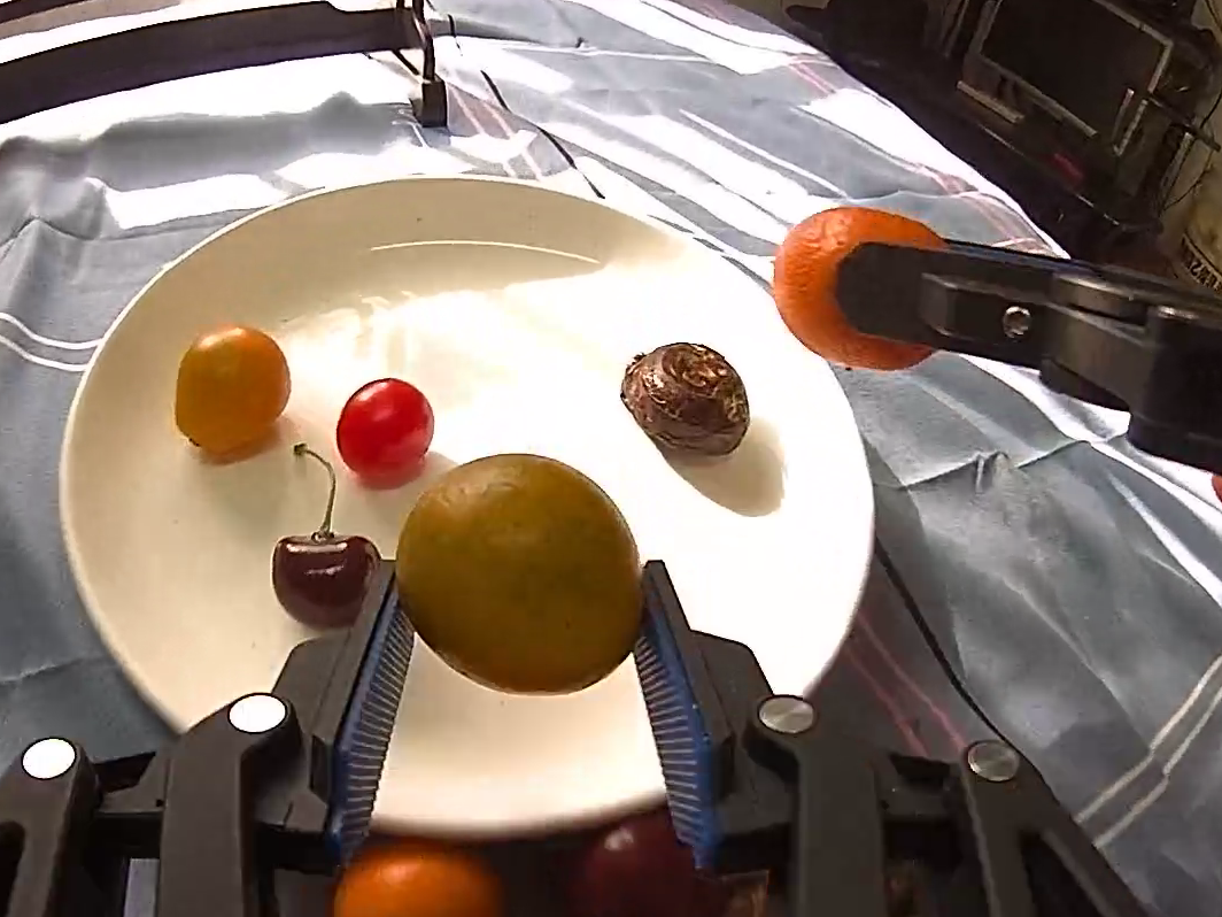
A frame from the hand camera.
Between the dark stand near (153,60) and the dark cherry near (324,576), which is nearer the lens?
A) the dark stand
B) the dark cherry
B
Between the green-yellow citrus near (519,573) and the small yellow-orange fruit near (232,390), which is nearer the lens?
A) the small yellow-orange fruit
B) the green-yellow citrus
B
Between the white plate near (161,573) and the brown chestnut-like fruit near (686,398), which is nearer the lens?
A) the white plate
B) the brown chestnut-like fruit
A
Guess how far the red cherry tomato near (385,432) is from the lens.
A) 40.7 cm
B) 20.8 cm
B
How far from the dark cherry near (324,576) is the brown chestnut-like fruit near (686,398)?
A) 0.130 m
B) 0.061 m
A
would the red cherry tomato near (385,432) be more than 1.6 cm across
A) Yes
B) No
A
